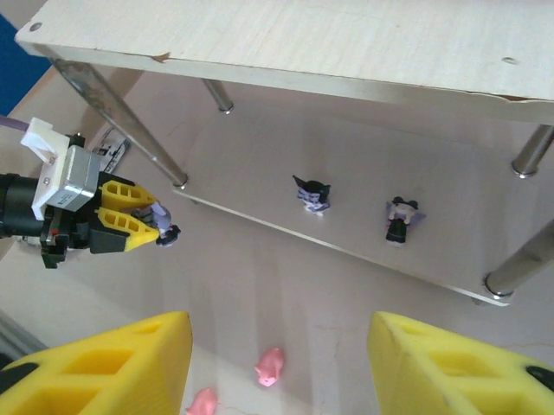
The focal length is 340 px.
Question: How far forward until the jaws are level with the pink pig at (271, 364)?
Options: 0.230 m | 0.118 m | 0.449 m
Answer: 0.230 m

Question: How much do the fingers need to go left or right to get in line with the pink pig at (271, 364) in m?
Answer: left: 0.009 m

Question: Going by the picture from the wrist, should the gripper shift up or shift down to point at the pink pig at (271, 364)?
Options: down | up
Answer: down

